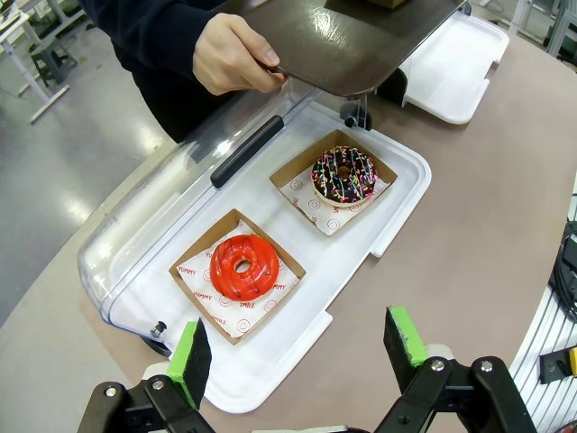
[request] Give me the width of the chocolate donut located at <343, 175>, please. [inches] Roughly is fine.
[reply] 4 inches or so.
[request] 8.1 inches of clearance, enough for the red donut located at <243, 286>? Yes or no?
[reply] Yes
